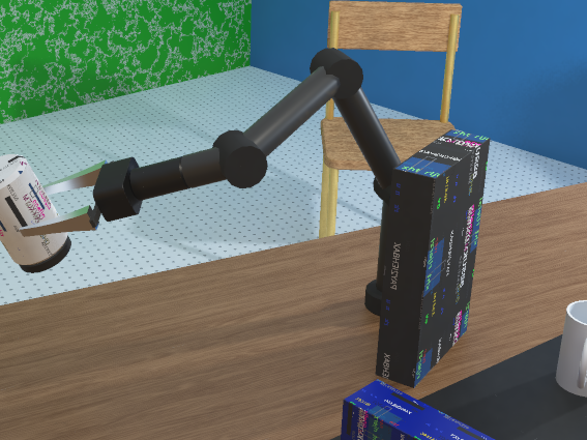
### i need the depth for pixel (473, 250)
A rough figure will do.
Roughly 5 feet.

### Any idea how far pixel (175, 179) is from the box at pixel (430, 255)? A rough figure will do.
I'd say 1 foot.

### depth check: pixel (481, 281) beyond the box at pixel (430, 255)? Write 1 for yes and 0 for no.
1

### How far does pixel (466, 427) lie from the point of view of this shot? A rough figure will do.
Its depth is about 4 feet.

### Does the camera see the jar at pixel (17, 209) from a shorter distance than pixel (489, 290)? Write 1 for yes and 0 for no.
1

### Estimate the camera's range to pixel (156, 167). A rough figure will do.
Depth: 4 feet.

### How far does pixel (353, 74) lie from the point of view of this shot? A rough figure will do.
Roughly 5 feet from the viewpoint.

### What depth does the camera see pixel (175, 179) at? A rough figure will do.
I'd estimate 4 feet.

